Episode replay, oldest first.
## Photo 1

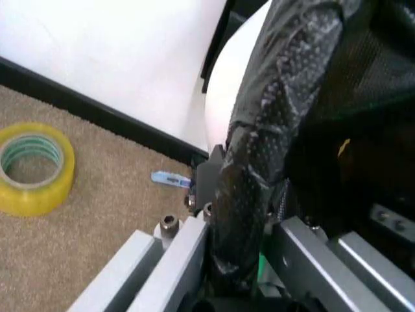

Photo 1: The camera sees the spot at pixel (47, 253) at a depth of 34.0 cm.
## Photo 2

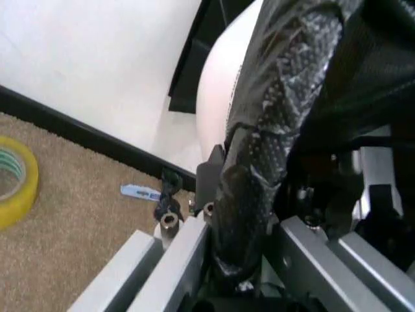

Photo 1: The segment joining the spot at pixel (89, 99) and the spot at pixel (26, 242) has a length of 23.5 cm.
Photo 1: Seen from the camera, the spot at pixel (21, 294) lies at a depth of 30.4 cm.
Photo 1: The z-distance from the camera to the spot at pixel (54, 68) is 41.6 cm.
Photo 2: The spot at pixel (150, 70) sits 42.1 cm from the camera.
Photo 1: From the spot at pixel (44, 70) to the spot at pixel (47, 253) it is 26.7 cm.
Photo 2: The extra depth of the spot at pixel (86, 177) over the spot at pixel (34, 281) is 13.2 cm.
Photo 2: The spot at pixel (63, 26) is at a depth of 36.3 cm.
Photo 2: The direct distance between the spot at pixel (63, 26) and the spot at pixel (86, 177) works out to 23.4 cm.
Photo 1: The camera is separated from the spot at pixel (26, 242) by 33.2 cm.
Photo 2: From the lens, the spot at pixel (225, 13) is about 33.2 cm away.
